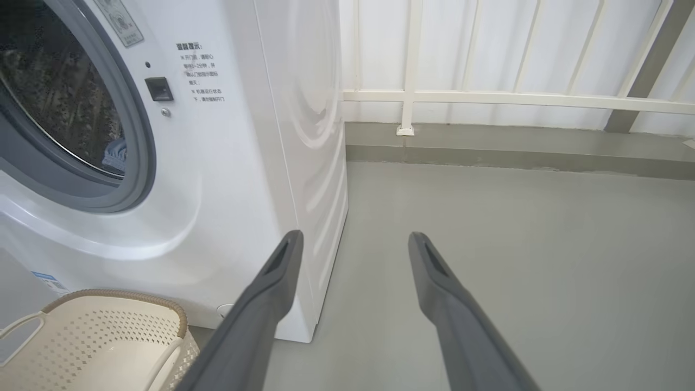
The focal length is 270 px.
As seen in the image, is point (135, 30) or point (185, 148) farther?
point (185, 148)

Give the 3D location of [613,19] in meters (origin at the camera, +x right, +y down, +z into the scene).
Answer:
(0.863, -0.559, 0.812)

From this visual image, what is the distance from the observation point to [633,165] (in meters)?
0.92

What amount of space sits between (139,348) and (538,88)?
1.37 m

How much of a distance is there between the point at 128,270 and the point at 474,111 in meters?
1.21

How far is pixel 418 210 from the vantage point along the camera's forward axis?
2.629 ft

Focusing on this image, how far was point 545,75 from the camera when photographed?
93.4 centimetres

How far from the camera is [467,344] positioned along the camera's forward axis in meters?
0.06

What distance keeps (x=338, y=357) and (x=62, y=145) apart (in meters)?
0.57

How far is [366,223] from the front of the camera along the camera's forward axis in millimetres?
762

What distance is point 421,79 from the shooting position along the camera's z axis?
1003 millimetres

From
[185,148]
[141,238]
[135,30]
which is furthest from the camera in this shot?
[141,238]

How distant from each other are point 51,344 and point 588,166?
1526mm

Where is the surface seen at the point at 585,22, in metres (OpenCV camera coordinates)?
(0.771, -0.550, 0.825)

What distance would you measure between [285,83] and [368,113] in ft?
2.90

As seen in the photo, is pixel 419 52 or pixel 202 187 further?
pixel 419 52

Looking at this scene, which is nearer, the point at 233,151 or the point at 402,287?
the point at 233,151

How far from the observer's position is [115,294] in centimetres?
43.4

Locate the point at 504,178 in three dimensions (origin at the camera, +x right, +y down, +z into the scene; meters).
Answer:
(0.552, -0.050, 0.931)

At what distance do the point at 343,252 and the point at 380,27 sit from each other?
77.3 centimetres

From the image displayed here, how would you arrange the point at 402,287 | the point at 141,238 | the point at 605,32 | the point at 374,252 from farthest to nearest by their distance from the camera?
1. the point at 605,32
2. the point at 374,252
3. the point at 402,287
4. the point at 141,238

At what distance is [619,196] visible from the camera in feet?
2.64

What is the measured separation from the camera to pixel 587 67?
901 mm
